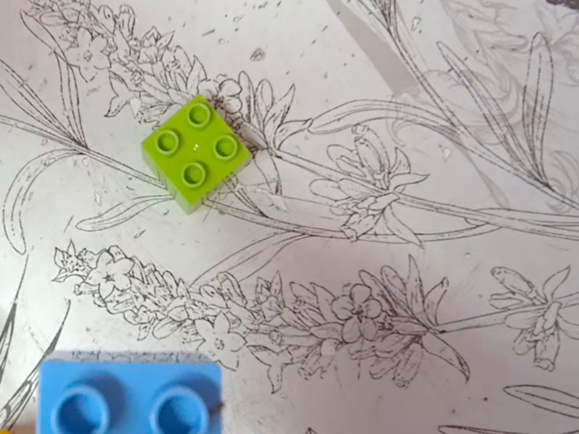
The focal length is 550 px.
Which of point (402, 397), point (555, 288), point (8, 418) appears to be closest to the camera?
point (8, 418)

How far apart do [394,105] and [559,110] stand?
6.7 cm

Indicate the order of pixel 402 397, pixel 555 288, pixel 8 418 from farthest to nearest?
1. pixel 555 288
2. pixel 402 397
3. pixel 8 418

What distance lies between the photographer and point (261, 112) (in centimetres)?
24.5

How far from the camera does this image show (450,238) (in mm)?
253

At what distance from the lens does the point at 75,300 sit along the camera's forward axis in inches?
8.43

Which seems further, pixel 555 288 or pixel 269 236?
pixel 555 288

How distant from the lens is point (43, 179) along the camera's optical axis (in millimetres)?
219

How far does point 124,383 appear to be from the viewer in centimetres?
8.6

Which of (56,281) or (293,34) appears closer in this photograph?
(56,281)

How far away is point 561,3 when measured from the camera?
28.1 centimetres

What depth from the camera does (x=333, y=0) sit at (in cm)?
26.1

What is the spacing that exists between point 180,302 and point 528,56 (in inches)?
6.98

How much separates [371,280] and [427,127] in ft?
0.22

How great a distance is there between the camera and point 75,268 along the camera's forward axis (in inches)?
8.52

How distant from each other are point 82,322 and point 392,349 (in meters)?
0.12

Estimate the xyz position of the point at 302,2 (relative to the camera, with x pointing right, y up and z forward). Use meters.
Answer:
(0.003, 0.089, 0.257)

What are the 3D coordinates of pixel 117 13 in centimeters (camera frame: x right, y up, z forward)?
(-7.8, 8.7, 23.9)

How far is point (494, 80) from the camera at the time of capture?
0.27 meters

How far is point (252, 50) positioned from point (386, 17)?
0.196 feet

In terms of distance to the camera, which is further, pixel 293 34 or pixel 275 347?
pixel 293 34

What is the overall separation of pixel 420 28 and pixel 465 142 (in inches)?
1.98

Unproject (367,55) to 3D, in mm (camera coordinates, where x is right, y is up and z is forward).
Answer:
(30, 65, 259)
